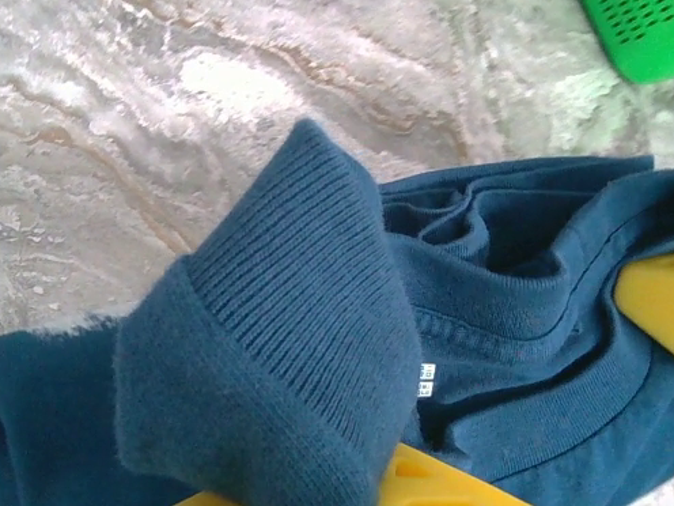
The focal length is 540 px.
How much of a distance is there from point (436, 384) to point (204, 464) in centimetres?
8.3

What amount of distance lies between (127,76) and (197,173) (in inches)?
1.77

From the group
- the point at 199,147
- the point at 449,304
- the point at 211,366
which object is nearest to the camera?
the point at 211,366

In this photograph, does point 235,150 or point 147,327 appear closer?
point 147,327

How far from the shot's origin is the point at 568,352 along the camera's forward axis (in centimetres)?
14.9

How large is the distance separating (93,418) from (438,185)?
118 millimetres

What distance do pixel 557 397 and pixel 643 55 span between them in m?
0.393

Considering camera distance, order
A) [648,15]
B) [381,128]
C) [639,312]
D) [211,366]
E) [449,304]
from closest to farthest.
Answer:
[211,366], [449,304], [639,312], [381,128], [648,15]

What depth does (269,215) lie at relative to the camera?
6.3 cm

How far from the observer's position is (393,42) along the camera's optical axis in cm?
30.3

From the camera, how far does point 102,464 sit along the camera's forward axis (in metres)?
0.143

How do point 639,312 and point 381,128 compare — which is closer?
point 639,312

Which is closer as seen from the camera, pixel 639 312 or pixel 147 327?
pixel 147 327

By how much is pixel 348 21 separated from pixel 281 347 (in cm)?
26.4

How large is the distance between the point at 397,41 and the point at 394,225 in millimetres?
195

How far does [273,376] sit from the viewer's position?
0.197ft

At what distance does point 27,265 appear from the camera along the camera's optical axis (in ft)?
0.557

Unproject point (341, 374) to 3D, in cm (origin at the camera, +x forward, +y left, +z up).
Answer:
(6.5, -0.1, -1.5)

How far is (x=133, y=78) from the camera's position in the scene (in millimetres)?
209

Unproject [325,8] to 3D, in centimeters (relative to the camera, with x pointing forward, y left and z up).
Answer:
(28.1, 0.6, 12.6)

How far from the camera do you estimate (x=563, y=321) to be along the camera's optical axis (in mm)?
139

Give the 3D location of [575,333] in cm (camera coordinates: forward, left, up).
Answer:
(15.2, -6.9, -2.3)

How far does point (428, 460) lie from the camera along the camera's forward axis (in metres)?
0.081
